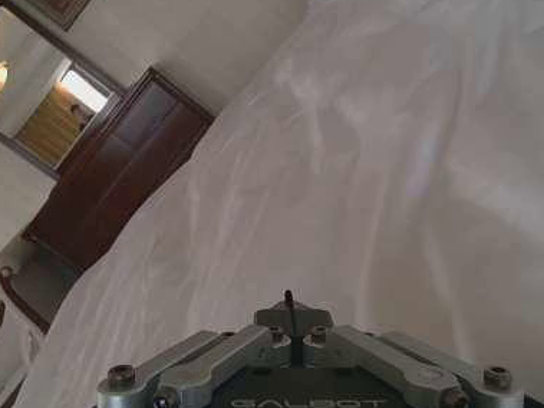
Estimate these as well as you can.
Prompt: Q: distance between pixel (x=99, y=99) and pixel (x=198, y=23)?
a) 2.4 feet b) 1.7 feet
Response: a

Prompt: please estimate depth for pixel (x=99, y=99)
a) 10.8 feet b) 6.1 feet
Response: a

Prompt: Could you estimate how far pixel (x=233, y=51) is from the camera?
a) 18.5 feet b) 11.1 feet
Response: b

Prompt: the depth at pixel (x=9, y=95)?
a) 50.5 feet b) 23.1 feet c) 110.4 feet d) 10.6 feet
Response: d

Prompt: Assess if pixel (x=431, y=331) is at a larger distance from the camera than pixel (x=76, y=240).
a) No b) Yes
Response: a

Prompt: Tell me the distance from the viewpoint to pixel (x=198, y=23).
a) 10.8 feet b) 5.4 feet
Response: a

